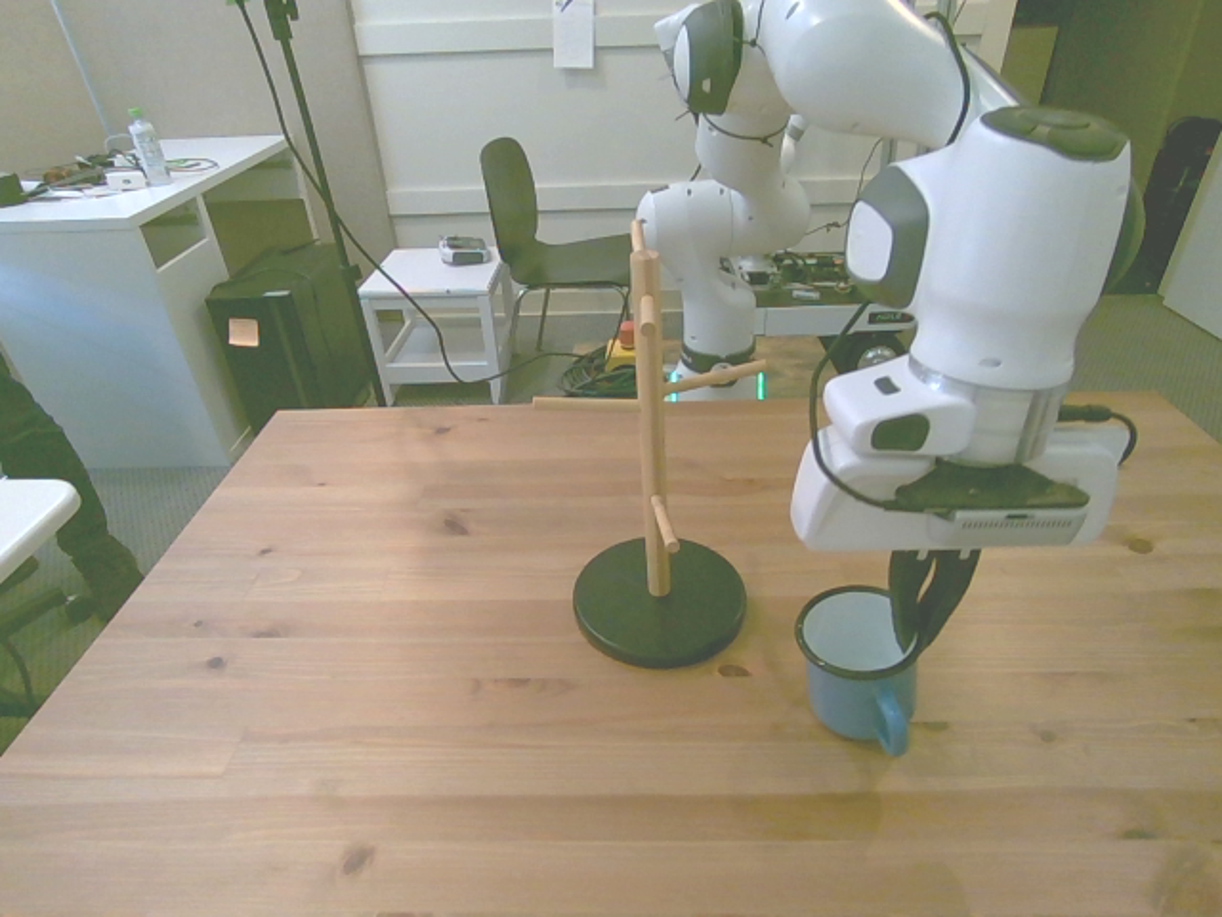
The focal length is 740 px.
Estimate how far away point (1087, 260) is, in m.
0.365
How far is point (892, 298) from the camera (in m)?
0.449
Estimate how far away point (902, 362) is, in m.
0.463
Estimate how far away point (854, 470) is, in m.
0.445
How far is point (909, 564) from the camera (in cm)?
49.3
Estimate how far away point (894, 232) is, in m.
0.431
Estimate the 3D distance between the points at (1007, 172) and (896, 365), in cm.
13.0
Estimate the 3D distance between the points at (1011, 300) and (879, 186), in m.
0.124
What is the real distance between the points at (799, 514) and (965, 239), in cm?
18.5
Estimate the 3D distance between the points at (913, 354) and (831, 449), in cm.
7.4
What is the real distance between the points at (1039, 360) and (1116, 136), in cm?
11.0
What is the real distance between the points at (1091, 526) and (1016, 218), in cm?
22.3
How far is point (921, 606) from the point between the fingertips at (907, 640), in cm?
4.3
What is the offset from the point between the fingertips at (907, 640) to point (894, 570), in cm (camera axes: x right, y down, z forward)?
-1.9, -5.5, -2.5
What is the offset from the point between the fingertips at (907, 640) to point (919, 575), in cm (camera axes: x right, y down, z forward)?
-1.0, -5.4, -4.3
